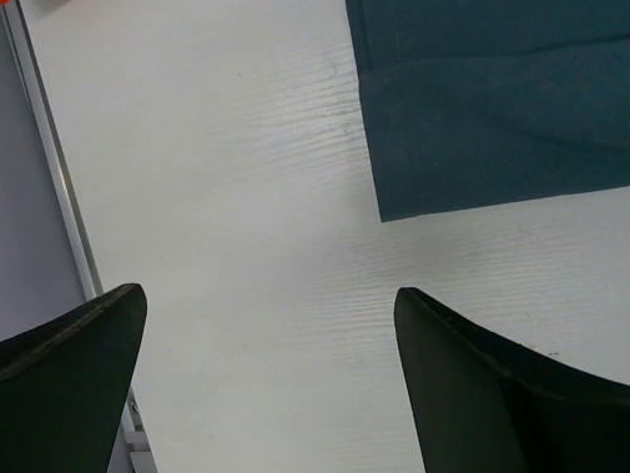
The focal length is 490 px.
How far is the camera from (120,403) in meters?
0.13

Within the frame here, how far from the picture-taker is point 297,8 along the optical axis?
28.2 centimetres

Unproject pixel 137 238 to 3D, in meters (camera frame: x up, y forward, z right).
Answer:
(-0.002, 0.335, -0.124)

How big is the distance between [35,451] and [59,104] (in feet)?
1.00

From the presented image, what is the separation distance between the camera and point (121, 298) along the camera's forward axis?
0.429 feet

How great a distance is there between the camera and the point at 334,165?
0.29 meters

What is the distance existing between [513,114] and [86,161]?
27.3 centimetres

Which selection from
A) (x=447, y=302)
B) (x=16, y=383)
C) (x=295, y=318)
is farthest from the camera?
(x=295, y=318)

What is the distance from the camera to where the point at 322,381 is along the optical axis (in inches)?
12.72

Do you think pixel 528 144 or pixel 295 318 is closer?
pixel 528 144

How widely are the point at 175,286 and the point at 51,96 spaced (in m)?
0.16

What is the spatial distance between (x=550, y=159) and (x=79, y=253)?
0.33 meters

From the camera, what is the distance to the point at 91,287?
36.8 centimetres

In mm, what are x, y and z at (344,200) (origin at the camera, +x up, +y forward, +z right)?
(22, 297, 18)

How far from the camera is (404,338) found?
0.14m

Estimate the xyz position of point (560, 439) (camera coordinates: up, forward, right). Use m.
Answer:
(-0.026, 0.063, 0.031)

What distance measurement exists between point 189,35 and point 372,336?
22.0 cm

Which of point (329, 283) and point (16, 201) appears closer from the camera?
point (329, 283)

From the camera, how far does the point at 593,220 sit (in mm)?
268

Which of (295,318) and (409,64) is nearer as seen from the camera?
(409,64)

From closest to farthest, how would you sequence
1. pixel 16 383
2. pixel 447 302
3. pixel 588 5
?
pixel 16 383, pixel 588 5, pixel 447 302

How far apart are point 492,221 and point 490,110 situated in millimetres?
61

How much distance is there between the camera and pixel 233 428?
13.64 inches
